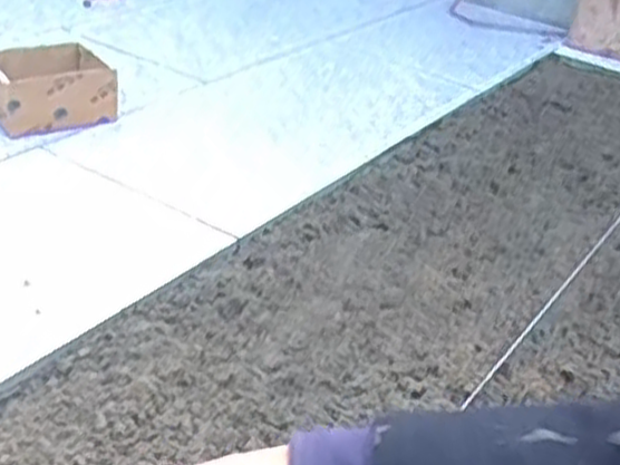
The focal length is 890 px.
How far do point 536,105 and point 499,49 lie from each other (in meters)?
0.269

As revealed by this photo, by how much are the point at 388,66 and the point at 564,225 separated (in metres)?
0.459

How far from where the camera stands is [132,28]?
4.671ft

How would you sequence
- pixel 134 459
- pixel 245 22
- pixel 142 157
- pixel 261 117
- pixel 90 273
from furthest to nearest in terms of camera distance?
1. pixel 245 22
2. pixel 261 117
3. pixel 142 157
4. pixel 90 273
5. pixel 134 459

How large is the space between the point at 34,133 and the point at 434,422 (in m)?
0.804

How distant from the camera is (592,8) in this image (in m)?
1.479

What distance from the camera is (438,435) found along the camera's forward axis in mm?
399

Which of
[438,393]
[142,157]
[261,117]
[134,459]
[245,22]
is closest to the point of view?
[134,459]

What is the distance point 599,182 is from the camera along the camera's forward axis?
1.112 meters

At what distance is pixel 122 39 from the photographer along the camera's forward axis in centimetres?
136.8

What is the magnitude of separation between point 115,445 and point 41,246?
0.253 meters

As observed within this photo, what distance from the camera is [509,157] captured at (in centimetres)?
116.5

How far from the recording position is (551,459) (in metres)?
0.388

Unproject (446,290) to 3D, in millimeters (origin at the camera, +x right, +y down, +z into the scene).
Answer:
(135, 57, 876)

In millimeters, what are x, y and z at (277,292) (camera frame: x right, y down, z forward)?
(-31, 57, 846)

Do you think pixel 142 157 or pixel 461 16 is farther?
pixel 461 16

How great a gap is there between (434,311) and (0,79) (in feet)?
1.879

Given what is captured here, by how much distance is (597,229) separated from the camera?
3.468 ft

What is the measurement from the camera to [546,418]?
40.1cm

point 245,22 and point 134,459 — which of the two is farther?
point 245,22

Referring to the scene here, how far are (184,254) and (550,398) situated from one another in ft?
1.267

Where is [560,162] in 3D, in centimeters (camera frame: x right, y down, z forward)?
(33.3, -9.3, 116.5)

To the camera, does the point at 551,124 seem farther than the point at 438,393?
Yes
